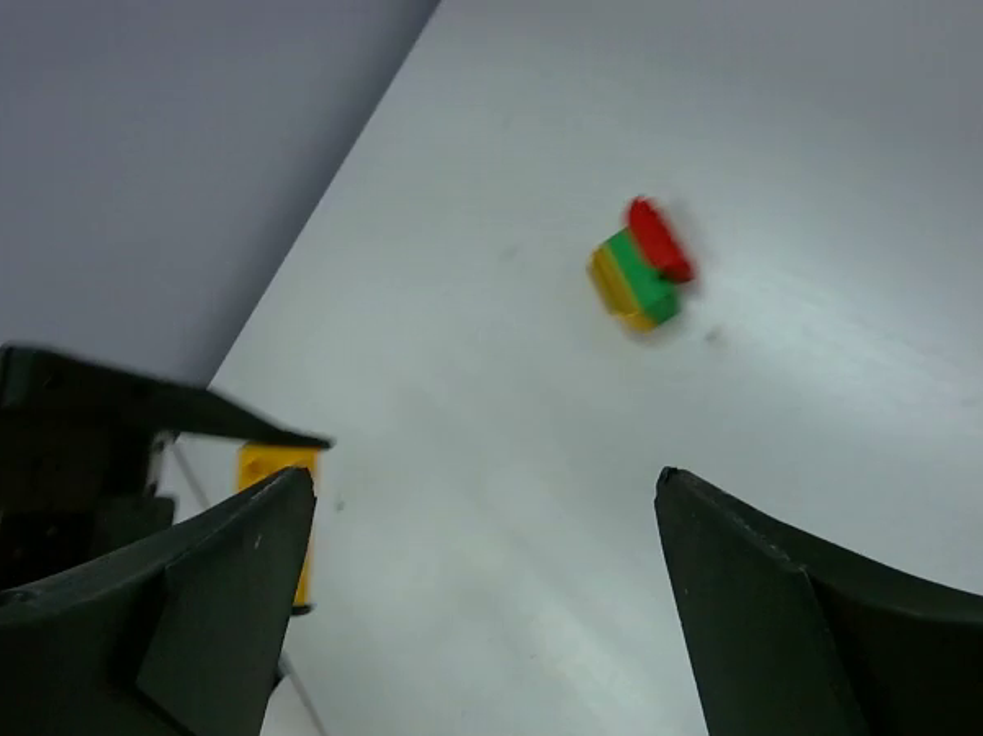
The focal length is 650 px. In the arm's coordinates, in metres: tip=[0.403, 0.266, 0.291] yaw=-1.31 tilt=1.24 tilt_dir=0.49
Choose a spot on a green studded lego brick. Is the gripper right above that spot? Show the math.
Green studded lego brick: pixel (656, 295)
Spot straight below the gripper: (762, 553)
Offset right in the image ≈ -0.040 m
Offset up in the image ≈ 0.168 m
Image right, in the arm's axes = (cos(yaw), sin(yaw)) = (cos(-1.31), sin(-1.31)) = (0.258, -0.966)
Image up, in the arm's axes = (-sin(yaw), cos(yaw)) = (0.966, 0.258)
Move = offset right × image right + offset up × image up = -0.040 × (0.258, -0.966) + 0.168 × (0.966, 0.258) = (0.152, 0.082) m
New position = tip + move = (0.403, 0.266) + (0.152, 0.082) = (0.555, 0.348) m
Length of the move = √(0.152² + 0.082²) = 0.173 m
Lined up (within 0.02 m)? 0.173 ≥ 0.02, so no
